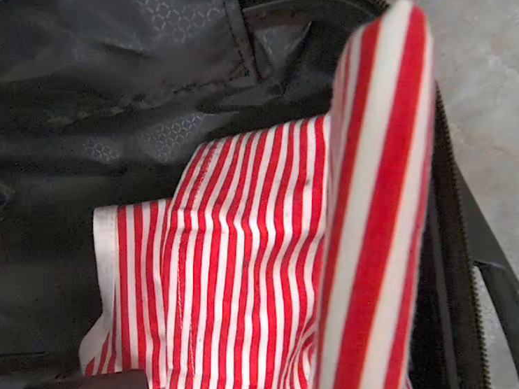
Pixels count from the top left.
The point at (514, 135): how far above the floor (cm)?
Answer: It's 0.0 cm up.
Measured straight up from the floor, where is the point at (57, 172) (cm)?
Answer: Its height is 3.9 cm.
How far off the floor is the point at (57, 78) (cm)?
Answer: It's 10.5 cm up.
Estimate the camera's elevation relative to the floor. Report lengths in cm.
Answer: It's 29.1 cm up.
